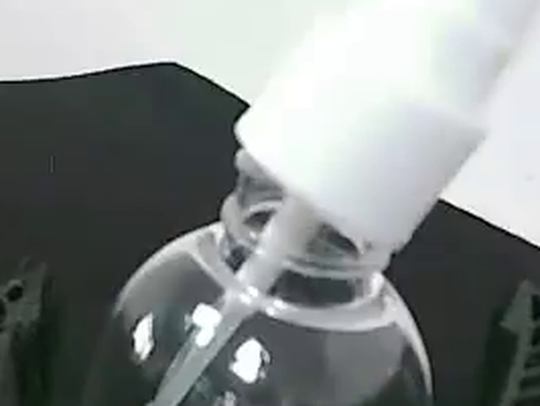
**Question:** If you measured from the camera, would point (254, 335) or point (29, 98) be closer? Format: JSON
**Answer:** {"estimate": "point (254, 335)"}

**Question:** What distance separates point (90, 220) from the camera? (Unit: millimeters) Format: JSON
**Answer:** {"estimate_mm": 304}

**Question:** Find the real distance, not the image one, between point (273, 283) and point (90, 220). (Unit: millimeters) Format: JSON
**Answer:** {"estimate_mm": 197}

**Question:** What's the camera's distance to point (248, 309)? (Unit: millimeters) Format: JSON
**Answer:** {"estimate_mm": 115}

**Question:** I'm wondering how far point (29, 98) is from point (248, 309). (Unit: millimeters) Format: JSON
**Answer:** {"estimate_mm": 304}

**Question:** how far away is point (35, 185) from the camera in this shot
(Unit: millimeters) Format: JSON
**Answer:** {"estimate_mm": 318}

